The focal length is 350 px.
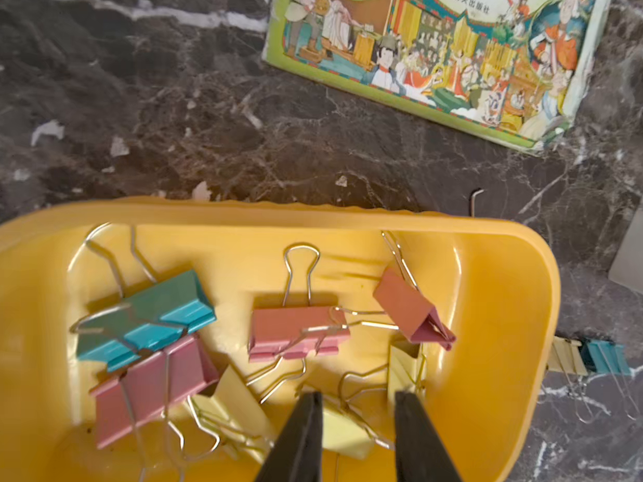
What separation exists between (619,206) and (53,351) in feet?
1.223

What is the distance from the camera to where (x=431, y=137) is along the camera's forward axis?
195 millimetres

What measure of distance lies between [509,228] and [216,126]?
0.140m

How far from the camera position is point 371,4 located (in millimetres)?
161

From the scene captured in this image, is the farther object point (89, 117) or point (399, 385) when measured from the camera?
point (399, 385)

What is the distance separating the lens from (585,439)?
338mm

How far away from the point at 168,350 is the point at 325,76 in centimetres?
14.5

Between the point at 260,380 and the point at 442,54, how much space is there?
19.6 cm

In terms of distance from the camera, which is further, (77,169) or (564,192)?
(564,192)

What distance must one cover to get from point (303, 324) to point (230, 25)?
0.139 metres

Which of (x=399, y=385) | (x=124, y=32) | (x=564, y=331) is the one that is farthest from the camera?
(x=564, y=331)

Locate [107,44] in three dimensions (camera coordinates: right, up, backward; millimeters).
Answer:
(-86, 75, -146)

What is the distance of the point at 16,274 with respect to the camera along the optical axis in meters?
0.136

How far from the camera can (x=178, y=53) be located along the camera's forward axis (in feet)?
0.502

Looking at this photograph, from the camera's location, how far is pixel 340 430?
0.204 meters

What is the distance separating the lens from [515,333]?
0.190 m

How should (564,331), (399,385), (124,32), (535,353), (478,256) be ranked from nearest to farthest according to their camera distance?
(124,32)
(535,353)
(478,256)
(399,385)
(564,331)

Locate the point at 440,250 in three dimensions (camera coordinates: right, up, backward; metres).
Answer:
(0.075, -0.005, -0.214)

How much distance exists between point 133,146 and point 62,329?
3.22 inches

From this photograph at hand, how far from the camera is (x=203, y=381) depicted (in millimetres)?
173

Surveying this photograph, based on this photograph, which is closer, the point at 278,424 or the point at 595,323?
the point at 278,424

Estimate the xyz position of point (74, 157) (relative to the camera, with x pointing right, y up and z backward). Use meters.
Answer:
(-0.102, 0.033, -0.156)

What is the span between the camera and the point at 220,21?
15.3 cm
